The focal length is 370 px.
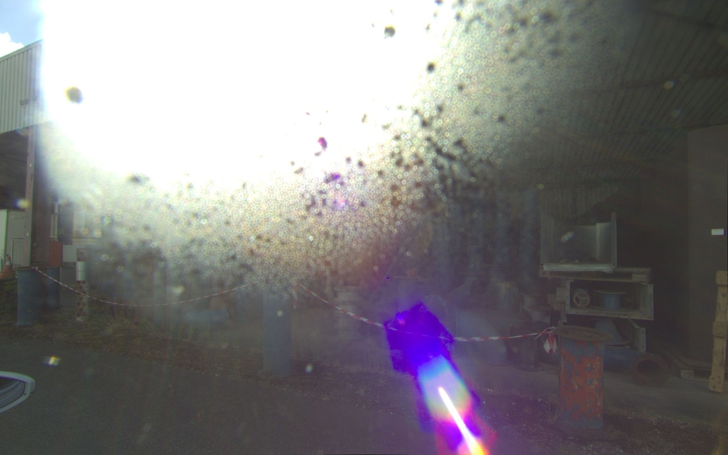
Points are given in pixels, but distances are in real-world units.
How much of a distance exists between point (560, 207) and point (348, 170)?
9.46m

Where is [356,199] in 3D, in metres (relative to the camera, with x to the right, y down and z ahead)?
(-0.41, -1.89, 20.74)

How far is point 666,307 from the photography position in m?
5.20

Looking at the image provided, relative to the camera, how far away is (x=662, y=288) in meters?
5.24

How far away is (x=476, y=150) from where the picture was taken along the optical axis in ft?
42.9

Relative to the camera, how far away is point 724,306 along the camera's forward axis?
12.7 feet

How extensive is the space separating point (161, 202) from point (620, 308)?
40.0 feet

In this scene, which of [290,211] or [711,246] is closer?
[711,246]

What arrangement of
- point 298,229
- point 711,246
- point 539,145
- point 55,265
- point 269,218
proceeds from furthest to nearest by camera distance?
point 298,229 > point 269,218 > point 539,145 > point 55,265 > point 711,246

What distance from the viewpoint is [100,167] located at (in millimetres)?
18021

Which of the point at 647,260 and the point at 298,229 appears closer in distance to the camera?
the point at 647,260

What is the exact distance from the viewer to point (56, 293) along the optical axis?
8102 millimetres

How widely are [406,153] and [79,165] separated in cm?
1556

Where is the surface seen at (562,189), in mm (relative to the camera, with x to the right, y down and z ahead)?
(8735, -1891, 16381)

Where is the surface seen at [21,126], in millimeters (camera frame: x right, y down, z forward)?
(-7679, -2334, 8335)

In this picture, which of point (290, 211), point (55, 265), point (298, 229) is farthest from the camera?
point (290, 211)

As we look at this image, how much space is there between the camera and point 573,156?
13038 millimetres

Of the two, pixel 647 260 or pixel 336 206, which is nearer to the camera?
pixel 647 260

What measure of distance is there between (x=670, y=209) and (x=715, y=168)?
4.04 ft

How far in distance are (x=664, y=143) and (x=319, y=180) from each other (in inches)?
525

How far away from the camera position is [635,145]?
1179cm

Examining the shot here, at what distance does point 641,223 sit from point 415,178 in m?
10.7

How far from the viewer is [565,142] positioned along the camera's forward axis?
11.9 meters
